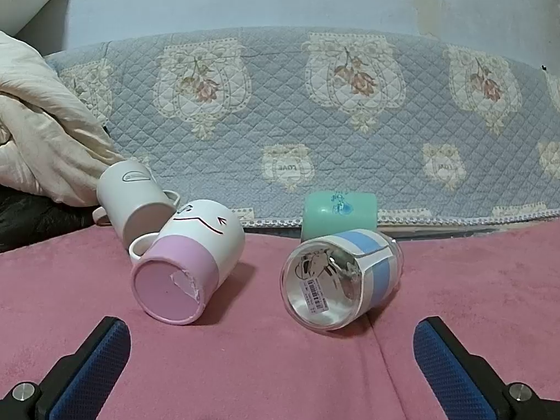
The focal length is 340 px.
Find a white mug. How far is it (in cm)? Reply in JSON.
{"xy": [136, 208], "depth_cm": 34.6}
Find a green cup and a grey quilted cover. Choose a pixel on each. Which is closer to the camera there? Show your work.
Green cup: pixel (329, 213), depth ≈ 39.7 cm
Grey quilted cover: pixel (259, 117), depth ≈ 59.1 cm
Compare the depths: 39.7 < 59.1
Closer: green cup
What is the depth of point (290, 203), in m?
0.544
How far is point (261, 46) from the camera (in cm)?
58.3
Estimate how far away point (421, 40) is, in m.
0.568
